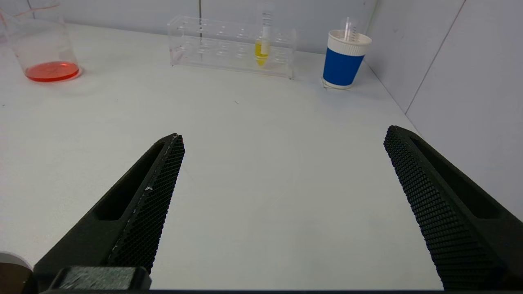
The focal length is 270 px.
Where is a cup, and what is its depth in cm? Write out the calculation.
Pixel: (345, 51)
Edges: (338, 88), (349, 40)
Apparent size = √((349 − 338)² + (88 − 40)²) = 49 px
True size ≈ 8.9 cm
Depth = focal length × true size ÷ apparent size = 270 × 8.9 ÷ 49 = 49.0 cm
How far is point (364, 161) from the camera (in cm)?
34.8
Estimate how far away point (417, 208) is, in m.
0.10
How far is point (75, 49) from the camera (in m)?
0.52
